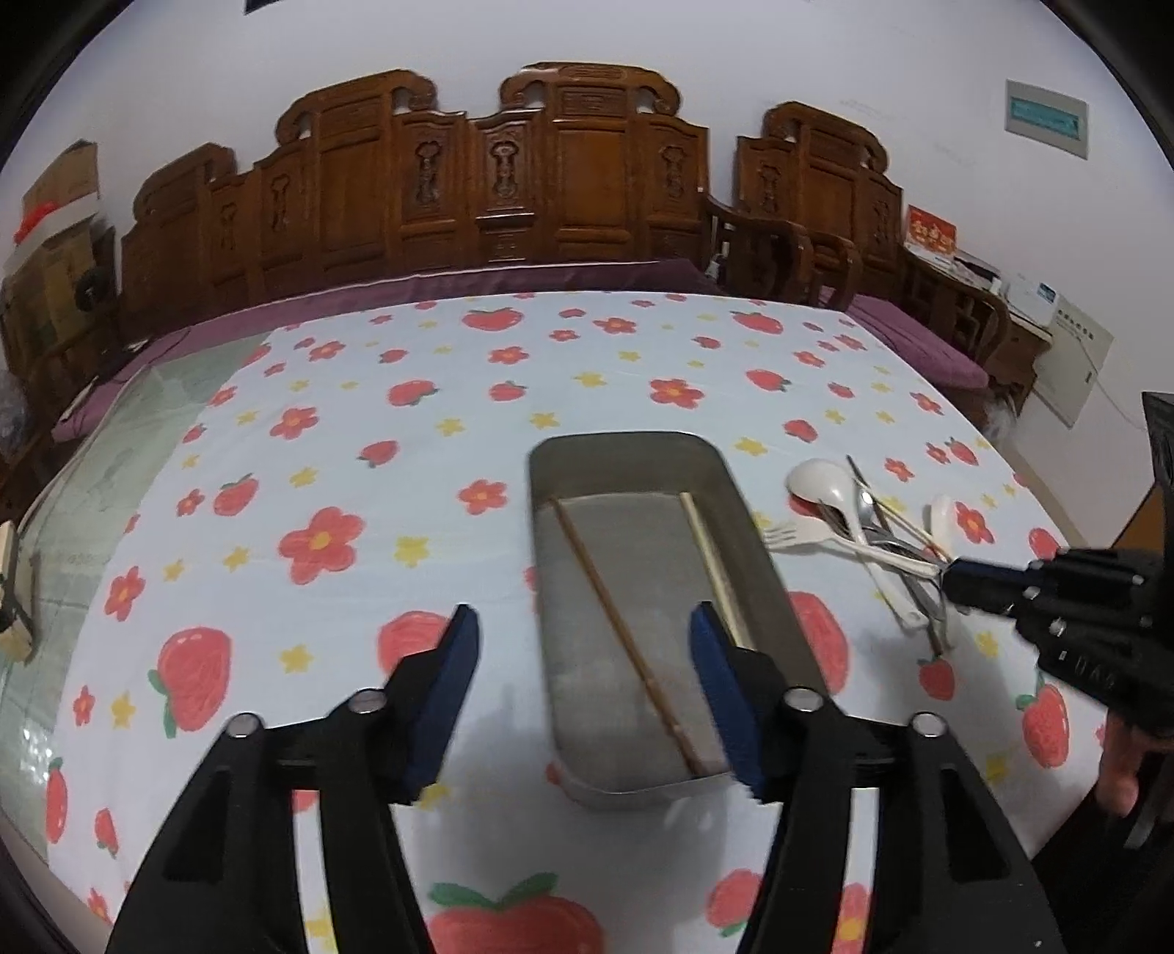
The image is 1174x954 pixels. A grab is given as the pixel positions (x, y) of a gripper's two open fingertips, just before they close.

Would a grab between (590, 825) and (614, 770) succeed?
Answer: Yes

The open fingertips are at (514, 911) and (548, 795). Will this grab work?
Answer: No

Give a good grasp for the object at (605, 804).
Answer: [[625, 832], [636, 768]]

